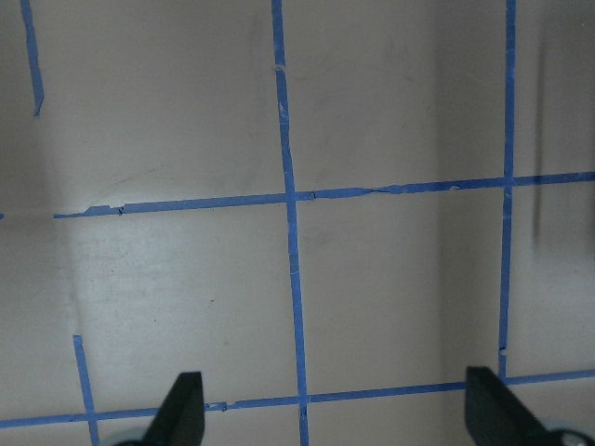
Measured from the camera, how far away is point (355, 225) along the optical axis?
1.542ft

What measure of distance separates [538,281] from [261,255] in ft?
1.036

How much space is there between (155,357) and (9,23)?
37.3 centimetres

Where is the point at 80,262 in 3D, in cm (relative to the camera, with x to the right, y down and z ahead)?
(-23.5, 4.2, 46.4)

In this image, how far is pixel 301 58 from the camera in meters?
0.436

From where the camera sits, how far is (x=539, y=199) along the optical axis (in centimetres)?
47.4

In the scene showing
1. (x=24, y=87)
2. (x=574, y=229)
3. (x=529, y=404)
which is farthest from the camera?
(x=529, y=404)

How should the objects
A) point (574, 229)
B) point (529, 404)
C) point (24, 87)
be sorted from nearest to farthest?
1. point (24, 87)
2. point (574, 229)
3. point (529, 404)

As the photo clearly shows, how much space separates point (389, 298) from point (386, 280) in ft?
0.073

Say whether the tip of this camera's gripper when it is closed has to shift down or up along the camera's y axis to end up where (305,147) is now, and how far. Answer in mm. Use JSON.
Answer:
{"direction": "up", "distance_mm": 137}

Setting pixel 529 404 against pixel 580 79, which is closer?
pixel 580 79

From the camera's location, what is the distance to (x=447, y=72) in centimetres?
44.4

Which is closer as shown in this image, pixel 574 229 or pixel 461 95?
pixel 461 95

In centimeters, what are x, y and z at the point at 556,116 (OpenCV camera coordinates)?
(27.3, -11.3, 45.8)

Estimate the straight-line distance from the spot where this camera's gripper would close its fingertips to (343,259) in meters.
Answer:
0.319

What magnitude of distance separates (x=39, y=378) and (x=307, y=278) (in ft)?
1.062

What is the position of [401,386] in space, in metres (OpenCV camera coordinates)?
(0.120, 0.192, 0.508)

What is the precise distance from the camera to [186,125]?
44.3 cm

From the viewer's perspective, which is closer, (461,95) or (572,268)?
(461,95)

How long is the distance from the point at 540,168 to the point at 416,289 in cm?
18.8

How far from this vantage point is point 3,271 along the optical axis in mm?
462

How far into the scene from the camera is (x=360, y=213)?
46.8 centimetres

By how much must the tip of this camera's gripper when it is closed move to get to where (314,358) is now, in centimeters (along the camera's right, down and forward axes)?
(0.6, 9.8, 33.7)

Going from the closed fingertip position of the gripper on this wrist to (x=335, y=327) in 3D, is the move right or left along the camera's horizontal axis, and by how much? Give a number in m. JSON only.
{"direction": "right", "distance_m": 0.029}

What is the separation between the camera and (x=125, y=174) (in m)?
0.449

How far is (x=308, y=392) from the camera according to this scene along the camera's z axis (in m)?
0.505

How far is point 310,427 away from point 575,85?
18.95 inches
